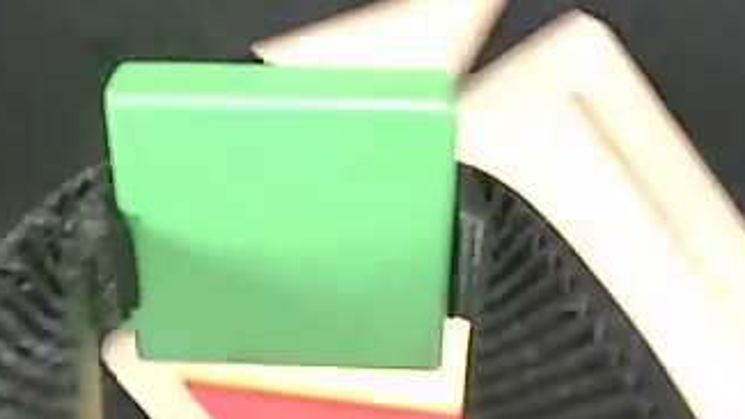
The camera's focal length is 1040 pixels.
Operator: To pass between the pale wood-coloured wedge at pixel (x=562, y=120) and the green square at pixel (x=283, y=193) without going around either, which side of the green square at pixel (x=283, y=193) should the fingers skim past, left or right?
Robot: Right.
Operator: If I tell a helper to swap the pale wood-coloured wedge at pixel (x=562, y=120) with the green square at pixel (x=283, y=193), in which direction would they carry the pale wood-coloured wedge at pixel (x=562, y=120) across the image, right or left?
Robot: Left.
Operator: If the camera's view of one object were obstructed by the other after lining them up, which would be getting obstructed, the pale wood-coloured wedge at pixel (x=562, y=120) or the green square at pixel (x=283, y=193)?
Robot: The pale wood-coloured wedge.
